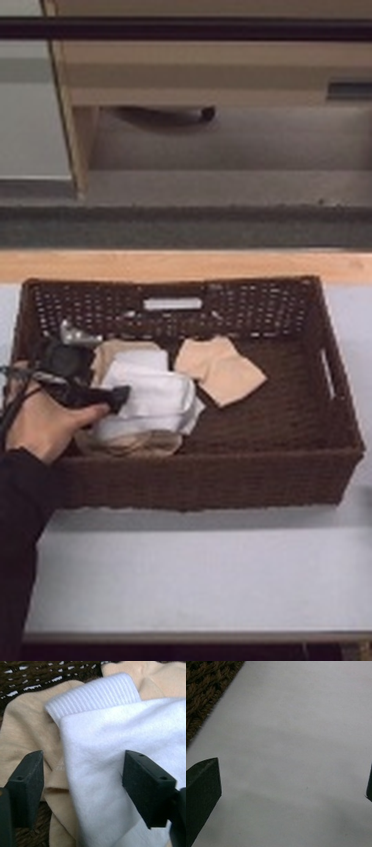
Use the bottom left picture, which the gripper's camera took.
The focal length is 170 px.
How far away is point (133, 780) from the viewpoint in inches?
3.32

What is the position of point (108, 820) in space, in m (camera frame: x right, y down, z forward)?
(0.008, 0.038, 0.097)

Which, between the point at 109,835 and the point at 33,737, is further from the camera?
the point at 33,737

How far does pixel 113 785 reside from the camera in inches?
3.77

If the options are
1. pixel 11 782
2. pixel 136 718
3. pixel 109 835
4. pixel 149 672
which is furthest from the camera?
pixel 149 672

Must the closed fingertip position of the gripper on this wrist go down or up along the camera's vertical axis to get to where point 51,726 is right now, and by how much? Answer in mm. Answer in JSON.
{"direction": "up", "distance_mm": 30}

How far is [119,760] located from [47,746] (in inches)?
2.30

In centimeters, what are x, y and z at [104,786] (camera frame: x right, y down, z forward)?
(0.6, 1.9, 10.2)

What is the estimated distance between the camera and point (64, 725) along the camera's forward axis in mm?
107

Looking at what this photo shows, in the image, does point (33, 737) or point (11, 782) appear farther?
point (33, 737)

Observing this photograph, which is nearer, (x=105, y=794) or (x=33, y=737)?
(x=105, y=794)

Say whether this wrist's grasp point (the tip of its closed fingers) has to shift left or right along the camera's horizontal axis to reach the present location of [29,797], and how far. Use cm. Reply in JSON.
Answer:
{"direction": "left", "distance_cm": 1.9}

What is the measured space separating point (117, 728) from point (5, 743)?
0.09 metres

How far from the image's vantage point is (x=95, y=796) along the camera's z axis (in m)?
0.10

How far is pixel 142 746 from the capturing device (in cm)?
10.6

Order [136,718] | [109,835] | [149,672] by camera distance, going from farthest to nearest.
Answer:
[149,672]
[136,718]
[109,835]

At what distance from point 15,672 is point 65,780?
10.7cm

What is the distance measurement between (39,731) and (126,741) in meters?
0.07

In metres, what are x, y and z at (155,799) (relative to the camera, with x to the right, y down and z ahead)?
(0.024, 0.018, 0.070)

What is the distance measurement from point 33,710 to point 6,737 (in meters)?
0.03

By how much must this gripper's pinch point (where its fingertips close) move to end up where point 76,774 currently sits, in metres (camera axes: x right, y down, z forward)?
(-0.002, 0.004, -0.017)

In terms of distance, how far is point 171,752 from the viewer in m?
0.12

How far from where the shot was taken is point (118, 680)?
136 millimetres

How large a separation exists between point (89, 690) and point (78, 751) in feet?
0.18

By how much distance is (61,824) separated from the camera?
0.12 metres

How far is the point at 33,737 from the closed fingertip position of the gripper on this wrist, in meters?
0.05

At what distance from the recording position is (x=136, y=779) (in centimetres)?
8.2
